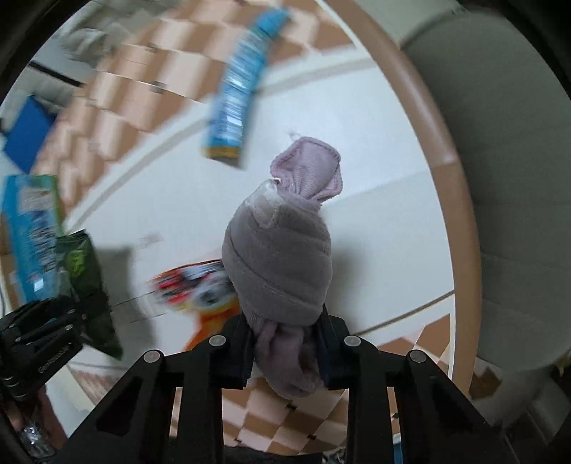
distance the spot at <348, 170> and the spot at <297, 232>
Report lengths in centimeters.
about 10.2 cm

Tell which is farther away: the spot at <363, 162> or the spot at <297, 232>.
the spot at <363, 162>

Does the gap between the lens and the spot at <344, 255> exceed 8.1 cm?
yes

Quick one: depth of the spot at <418, 289> (centimeters)?
about 16.7 cm

Less than 10 cm between the lens and the spot at <348, 170>?
no

what is distance of the spot at <332, 60> to the camera
Report lengths in centimeters.
about 14.1 cm

